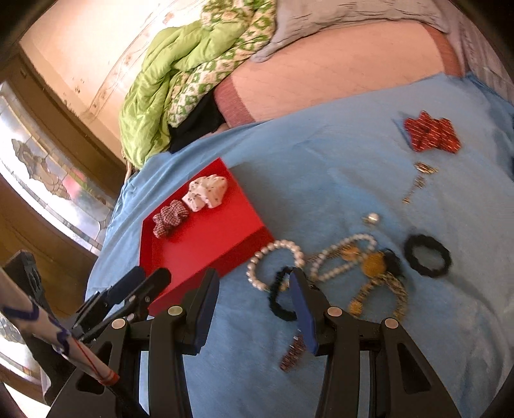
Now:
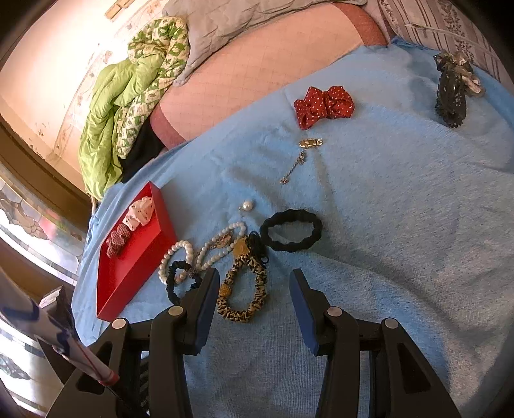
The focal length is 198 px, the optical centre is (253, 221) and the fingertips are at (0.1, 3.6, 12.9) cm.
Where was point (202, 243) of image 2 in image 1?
[317, 248]
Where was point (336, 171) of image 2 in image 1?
[452, 206]
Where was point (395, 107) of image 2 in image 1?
[487, 157]
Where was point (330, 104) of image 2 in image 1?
[444, 137]
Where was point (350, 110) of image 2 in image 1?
[457, 147]
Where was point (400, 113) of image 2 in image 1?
[492, 164]
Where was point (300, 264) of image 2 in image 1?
[436, 289]
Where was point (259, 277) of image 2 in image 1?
[403, 299]
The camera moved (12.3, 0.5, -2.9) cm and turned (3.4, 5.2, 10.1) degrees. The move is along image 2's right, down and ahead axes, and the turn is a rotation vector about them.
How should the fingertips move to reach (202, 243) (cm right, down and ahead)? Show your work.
Same point in image 1: (317, 248)
Lens distortion: small
Without the rotation = (317, 248) rotated by (-3.4, -5.2, -10.1) degrees = (303, 249)
Shift in x = 303 - 202 = 101 px
Pixels from centre = 303 - 253 = 50 px
Depth = (focal length × move right - pixels from centre × move ahead) / shift = (198 × 12.3 - 50 × (-2.9)) / 101 = (2435.4 - (-145)) / 101 = 2580.4 / 101 = 25.5 cm
Right of the camera ≈ -6.8 cm
Down from the camera ≈ 2.8 cm
From the fingertips = (right, down, depth) - fingertips = (-6.8, 2.8, 25.5) - (0.1, 3.6, 12.9) = (-6.9, -0.8, 12.6) cm
Is that point where the fingertips would close? no
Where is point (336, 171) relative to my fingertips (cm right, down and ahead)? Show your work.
Same point in image 1: (452, 206)
Lens distortion: too large to triangulate
Estimated depth ≈ 19.2 cm
Right of the camera ≈ 8.8 cm
Down from the camera ≈ -5.4 cm
From the fingertips = (right, down, depth) - fingertips = (8.8, -5.4, 19.2) - (0.1, 3.6, 12.9) = (8.7, -9.0, 6.3) cm
Is that point where the fingertips would close? no
